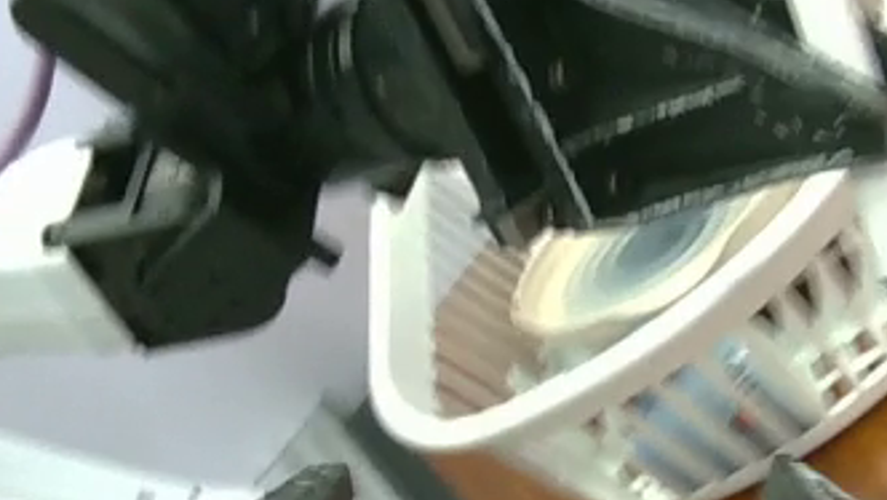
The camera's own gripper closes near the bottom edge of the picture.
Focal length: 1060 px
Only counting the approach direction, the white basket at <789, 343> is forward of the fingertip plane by 0.230 metres.
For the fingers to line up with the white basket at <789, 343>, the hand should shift 0.104 metres right.
